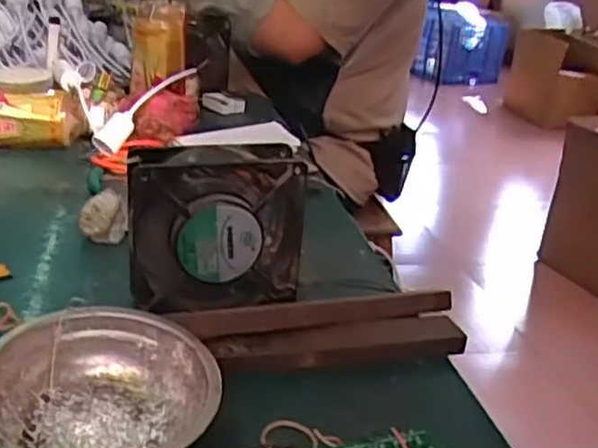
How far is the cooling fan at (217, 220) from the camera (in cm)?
51.0
